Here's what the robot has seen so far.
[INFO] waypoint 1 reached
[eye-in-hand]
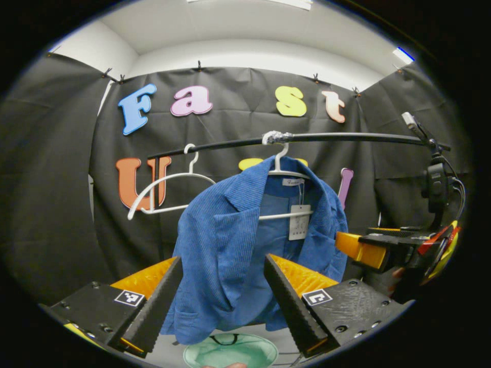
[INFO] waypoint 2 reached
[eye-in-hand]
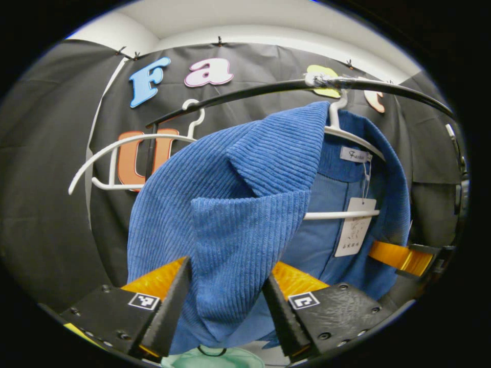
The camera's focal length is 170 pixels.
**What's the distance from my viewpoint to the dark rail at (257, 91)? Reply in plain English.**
Around 7.1 inches.

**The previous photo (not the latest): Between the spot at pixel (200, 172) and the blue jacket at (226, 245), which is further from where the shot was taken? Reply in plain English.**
Probably the spot at pixel (200, 172).

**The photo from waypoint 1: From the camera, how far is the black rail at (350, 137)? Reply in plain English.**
I'd estimate 9.3 inches.

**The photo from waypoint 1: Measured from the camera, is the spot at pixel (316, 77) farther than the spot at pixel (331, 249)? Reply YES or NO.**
YES

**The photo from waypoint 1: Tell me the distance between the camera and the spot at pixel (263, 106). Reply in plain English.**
It's roughly 29.2 inches from the lens.

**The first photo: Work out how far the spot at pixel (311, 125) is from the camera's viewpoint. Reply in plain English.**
Close to 30.2 inches.

